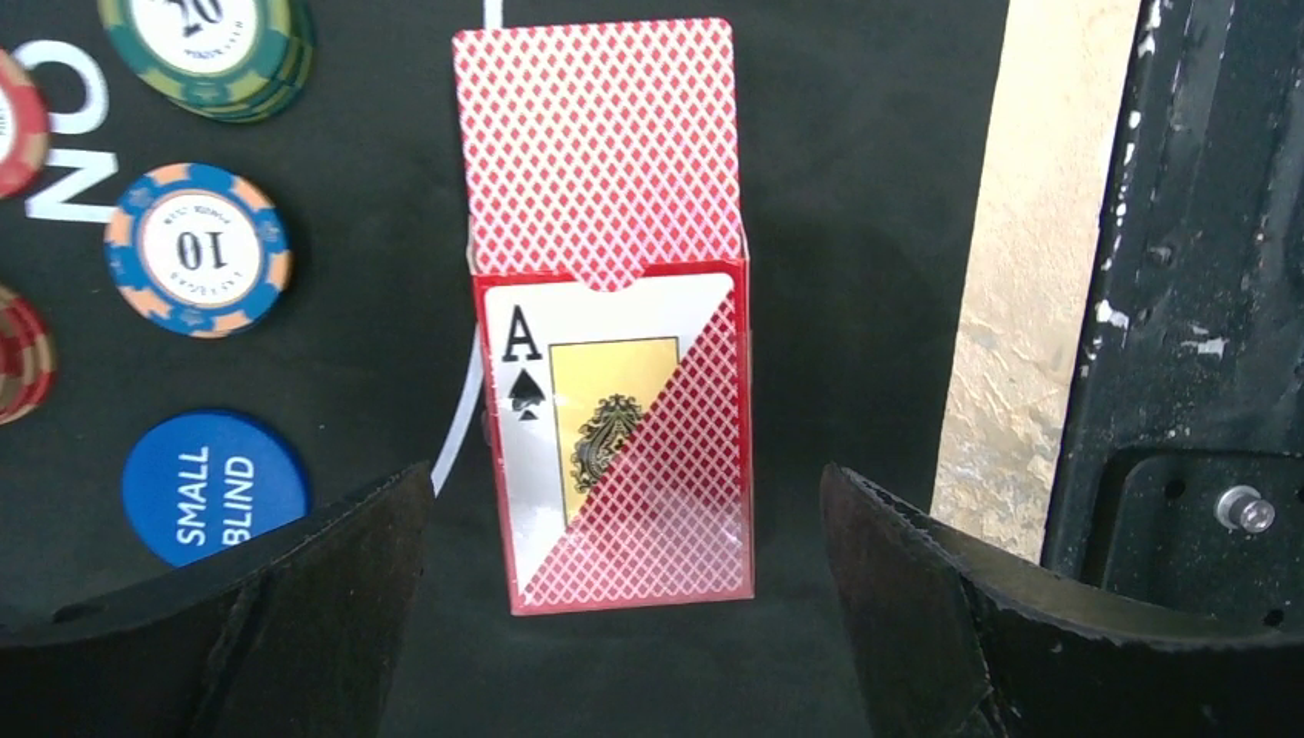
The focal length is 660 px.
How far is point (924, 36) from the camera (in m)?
0.168
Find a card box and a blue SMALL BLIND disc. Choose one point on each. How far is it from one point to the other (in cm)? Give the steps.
Card box: at (617, 446), depth ≈ 16.5 cm
Blue SMALL BLIND disc: at (211, 485), depth ≈ 17.9 cm
Difference across the image ≈ 11.3 cm
Depth difference = 17.9 − 16.5 = 1.4 cm
Straight-line distance = √(difference across the image² + depth difference²) = √(11.3² + 1.4²) = 11.4 cm
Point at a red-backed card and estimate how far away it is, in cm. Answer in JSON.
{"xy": [592, 145], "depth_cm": 15.2}
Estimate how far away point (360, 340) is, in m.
0.177
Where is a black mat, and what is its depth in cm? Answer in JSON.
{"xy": [877, 231], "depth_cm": 17.8}
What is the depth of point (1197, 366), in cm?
18.8
